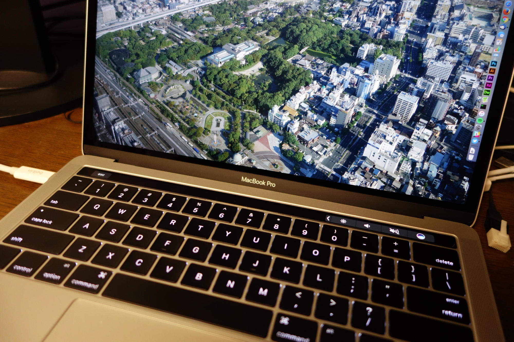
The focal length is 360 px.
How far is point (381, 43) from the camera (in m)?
0.23
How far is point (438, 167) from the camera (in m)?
0.23
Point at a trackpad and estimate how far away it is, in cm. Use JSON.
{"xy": [120, 326], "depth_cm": 18.9}
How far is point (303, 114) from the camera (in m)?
0.25
